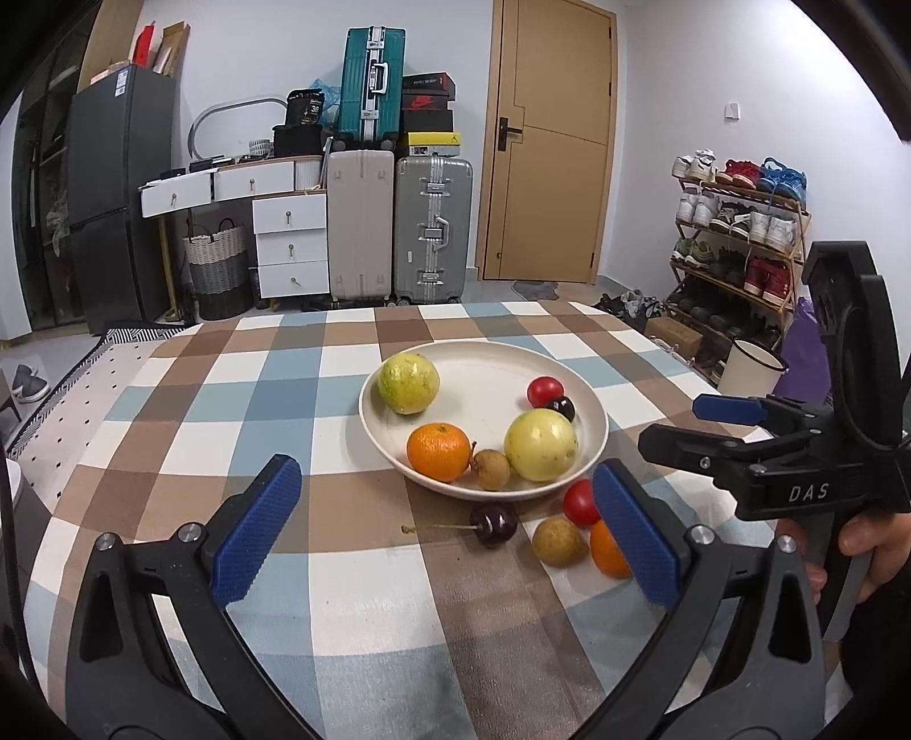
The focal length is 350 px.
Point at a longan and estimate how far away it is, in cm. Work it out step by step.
Location: (493, 470)
Edge pixels: (475, 470), (511, 470)
Apparent size = 511 - 475 = 36 px
True size ~ 3.0 cm
Depth = focal length * true size / apparent size = 350 * 3.0 / 36 = 29.2 cm
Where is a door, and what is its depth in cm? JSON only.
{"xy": [553, 143], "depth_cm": 270.8}
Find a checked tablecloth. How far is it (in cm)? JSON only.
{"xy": [228, 410], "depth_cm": 35.3}
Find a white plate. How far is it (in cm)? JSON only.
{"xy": [484, 356], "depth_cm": 46.5}
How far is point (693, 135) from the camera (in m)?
1.823
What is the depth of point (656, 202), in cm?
246.8
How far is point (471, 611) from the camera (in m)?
0.190
